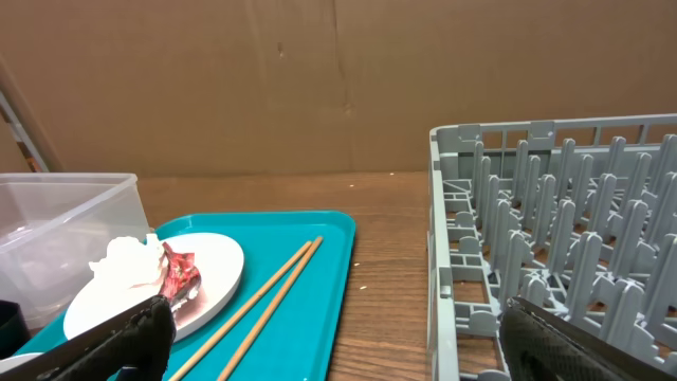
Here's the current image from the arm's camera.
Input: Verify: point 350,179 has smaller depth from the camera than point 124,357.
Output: No
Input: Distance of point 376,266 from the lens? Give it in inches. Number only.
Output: 15.6
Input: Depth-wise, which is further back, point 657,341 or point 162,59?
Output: point 162,59
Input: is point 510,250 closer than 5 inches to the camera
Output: No
